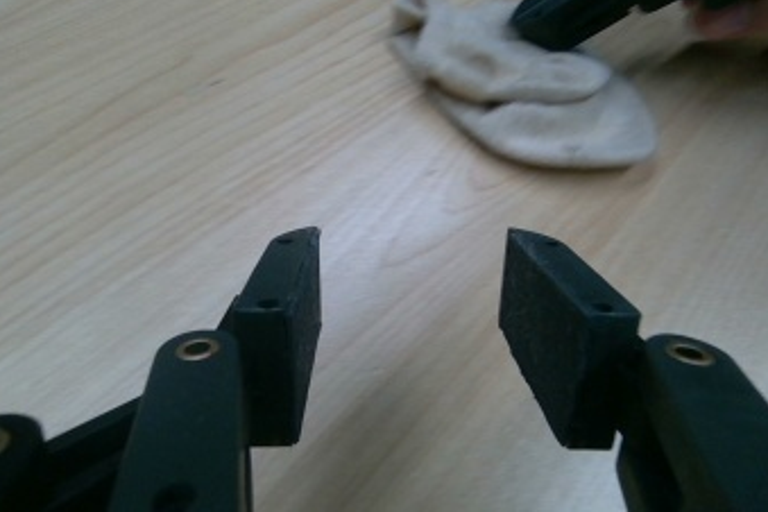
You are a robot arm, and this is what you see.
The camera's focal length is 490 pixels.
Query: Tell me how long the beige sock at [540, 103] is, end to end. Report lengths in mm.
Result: 121 mm
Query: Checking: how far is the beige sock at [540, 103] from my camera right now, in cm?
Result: 18.5 cm
